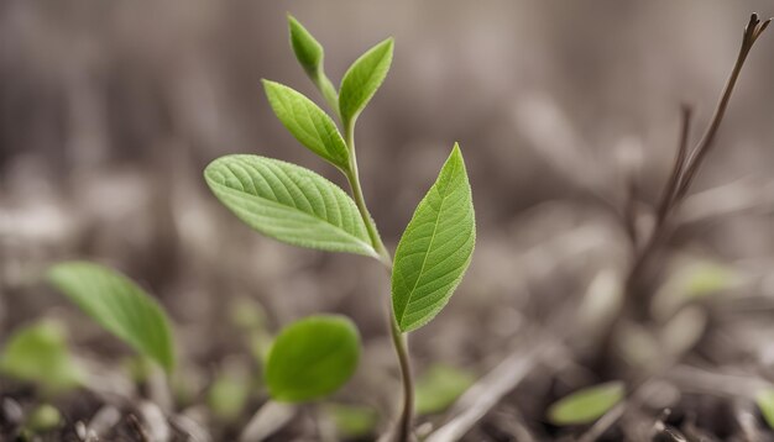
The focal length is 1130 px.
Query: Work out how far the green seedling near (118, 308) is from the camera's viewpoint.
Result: Around 22.0 centimeters
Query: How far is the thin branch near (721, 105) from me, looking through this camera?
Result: Around 19.8 centimeters
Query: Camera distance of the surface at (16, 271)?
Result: Around 27.2 centimeters
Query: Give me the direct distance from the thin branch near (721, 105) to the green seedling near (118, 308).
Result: Around 11.9 centimeters
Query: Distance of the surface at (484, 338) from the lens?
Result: Around 28.2 centimeters
